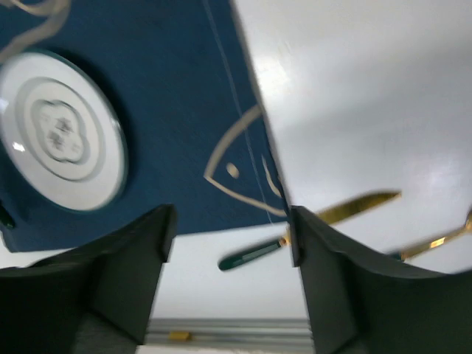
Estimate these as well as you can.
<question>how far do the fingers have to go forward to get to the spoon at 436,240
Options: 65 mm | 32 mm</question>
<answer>32 mm</answer>
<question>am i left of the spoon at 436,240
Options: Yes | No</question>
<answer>Yes</answer>
